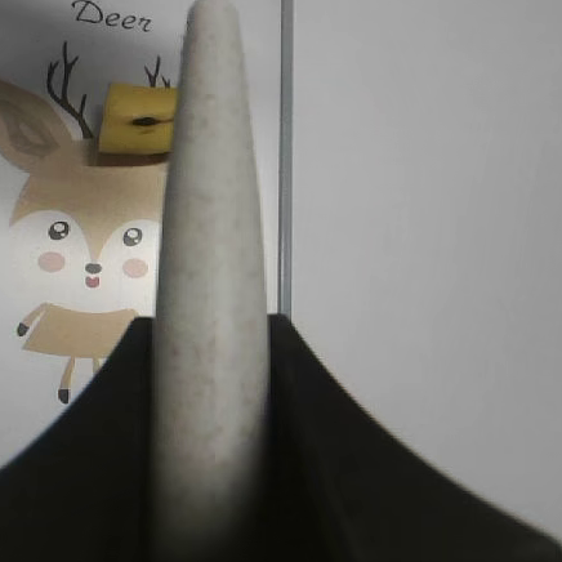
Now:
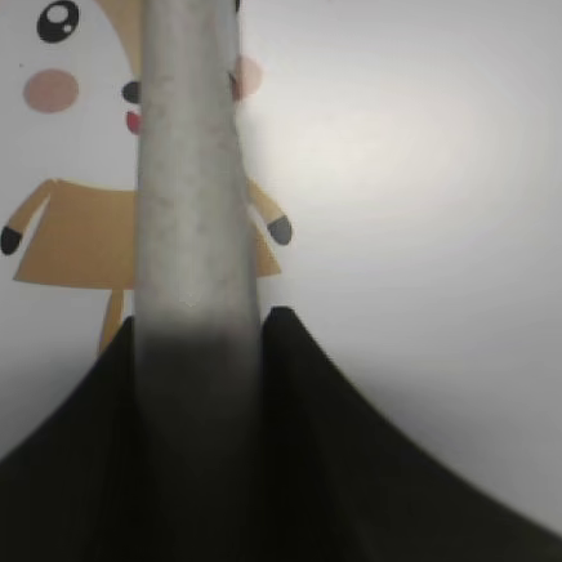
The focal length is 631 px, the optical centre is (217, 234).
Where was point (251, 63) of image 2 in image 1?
[143, 263]
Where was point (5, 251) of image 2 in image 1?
[19, 334]
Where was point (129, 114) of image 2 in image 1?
[87, 277]
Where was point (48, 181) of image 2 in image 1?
[45, 303]
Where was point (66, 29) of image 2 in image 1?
[62, 234]
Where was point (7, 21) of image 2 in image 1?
[33, 226]
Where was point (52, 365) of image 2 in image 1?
[37, 390]
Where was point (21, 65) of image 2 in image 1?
[37, 247]
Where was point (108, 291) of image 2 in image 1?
[69, 358]
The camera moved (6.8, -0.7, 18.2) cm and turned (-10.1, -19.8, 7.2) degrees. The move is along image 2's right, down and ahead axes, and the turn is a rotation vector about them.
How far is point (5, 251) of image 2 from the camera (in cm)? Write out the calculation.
Same point in image 1: (19, 334)
Lens distortion: small
Corrected for the turn = (19, 334) rotated by (10.1, 19.8, -7.2) degrees = (251, 229)
Shift in x = 251 - 5 = 246 px
Pixels from centre = 251 - 217 = 34 px
Depth = (focal length * move right - pixels from centre * move ahead) / shift = (631 * 6.8 - 34 * 18.2) / 246 = (4290.8 - 618.8) / 246 = 3672 / 246 = 14.9 cm
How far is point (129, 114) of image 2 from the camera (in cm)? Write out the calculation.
Same point in image 1: (87, 277)
Lens distortion: small
Corrected for the turn = (87, 277) rotated by (10.1, 19.8, -7.2) degrees = (307, 167)
Shift in x = 307 - 129 = 178 px
Pixels from centre = 307 - 217 = 90 px
Depth = (focal length * move right - pixels from centre * move ahead) / shift = (631 * 6.8 - 90 * 18.2) / 178 = (4290.8 - 1638) / 178 = 2652.8 / 178 = 14.9 cm
